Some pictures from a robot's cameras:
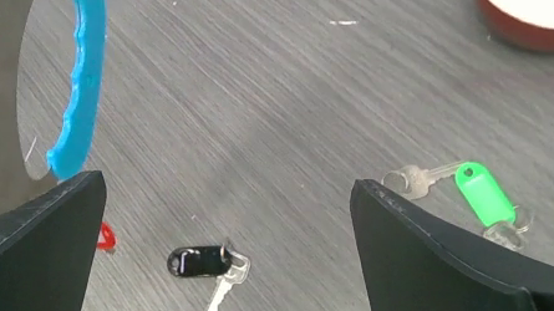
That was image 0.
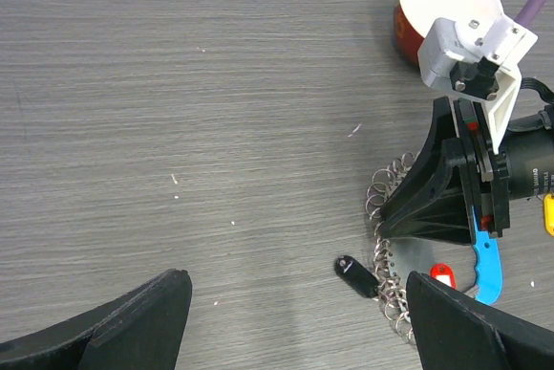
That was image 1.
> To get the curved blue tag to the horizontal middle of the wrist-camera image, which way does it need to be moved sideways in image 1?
Left
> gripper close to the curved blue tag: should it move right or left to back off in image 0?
Right
